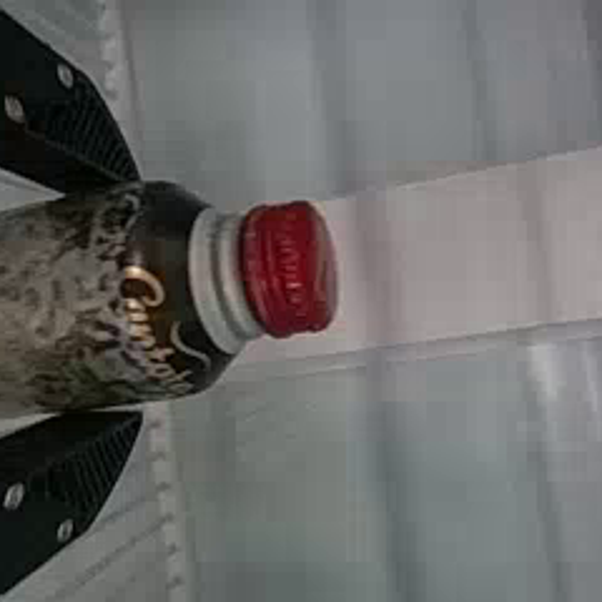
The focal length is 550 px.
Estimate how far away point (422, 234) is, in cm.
27.9
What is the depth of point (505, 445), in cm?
28.6
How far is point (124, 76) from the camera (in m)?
0.32
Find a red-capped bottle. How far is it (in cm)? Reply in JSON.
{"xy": [84, 302], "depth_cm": 13.7}
